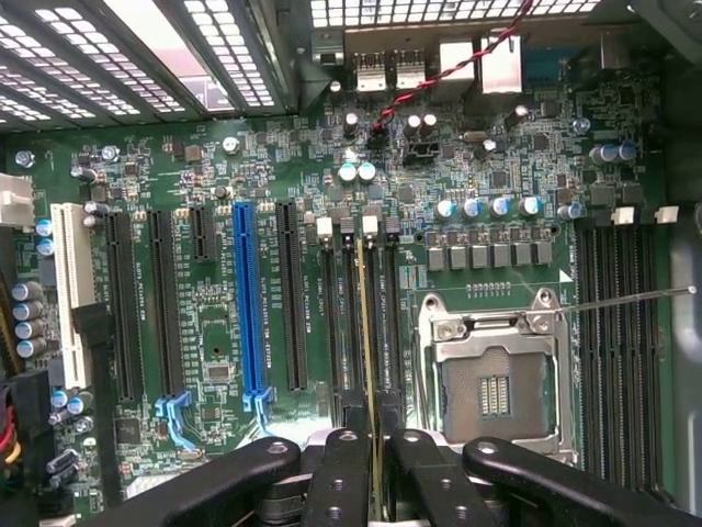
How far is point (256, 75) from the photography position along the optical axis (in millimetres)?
163

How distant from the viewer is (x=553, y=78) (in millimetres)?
208

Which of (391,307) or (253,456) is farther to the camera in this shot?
(391,307)

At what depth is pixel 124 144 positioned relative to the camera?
0.689 feet

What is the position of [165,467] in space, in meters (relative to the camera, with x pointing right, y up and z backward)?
(-0.093, -0.100, -0.215)

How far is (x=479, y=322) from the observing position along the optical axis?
211 millimetres

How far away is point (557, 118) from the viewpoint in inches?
8.31

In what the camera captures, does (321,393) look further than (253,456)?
Yes

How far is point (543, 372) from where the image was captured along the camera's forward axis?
21.1cm

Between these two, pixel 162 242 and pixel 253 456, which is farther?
pixel 162 242

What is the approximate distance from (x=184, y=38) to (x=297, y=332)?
0.422ft

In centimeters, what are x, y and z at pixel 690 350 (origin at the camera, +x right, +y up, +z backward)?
(16.6, -4.0, -20.8)

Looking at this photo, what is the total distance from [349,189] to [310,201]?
0.020 meters

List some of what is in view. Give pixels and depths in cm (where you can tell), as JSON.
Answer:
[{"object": "processor socket", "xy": [499, 384], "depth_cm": 21.3}, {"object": "ram", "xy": [366, 329]}]

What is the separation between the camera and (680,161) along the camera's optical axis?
0.672 feet

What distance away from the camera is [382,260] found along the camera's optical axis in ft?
0.692

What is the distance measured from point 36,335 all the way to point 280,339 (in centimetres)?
12.0

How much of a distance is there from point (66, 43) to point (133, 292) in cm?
11.5
